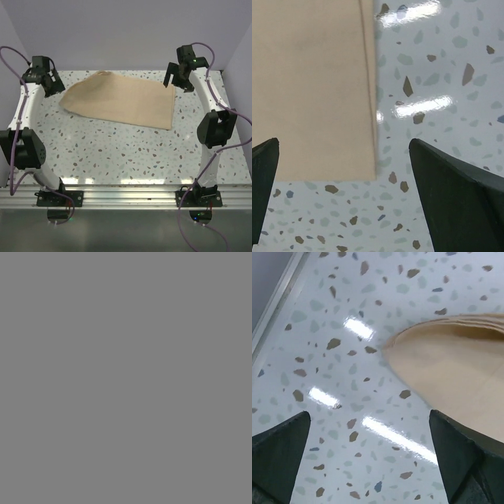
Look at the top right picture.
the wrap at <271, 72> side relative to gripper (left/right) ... left
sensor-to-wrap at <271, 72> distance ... 12 inches
